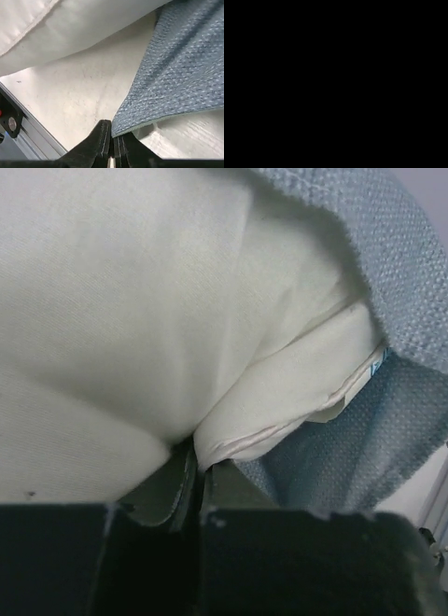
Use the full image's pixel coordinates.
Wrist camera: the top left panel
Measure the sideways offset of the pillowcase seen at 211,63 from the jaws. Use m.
right 0.071 m
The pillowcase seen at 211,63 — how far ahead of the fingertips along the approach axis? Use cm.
approx. 3.0 cm
